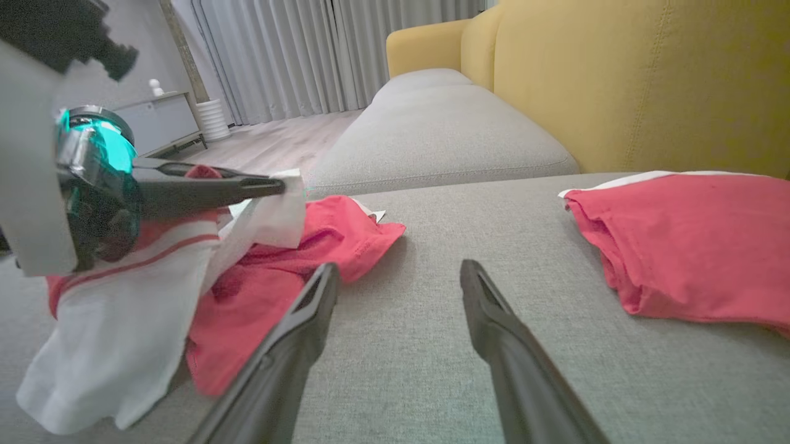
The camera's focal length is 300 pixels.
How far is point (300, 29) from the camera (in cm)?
315.9
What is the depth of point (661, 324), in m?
0.179
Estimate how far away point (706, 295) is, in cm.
17.3
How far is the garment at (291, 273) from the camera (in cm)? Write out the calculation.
Actual span ≈ 15.9 cm
Edge pixels: (187, 361), (364, 213)
Apparent span = √((364 − 187)² + (361 − 213)²) = 231 px
Distance from the camera = focal length × actual span / apparent span = 300 × 15.9 / 231 = 20.6 cm
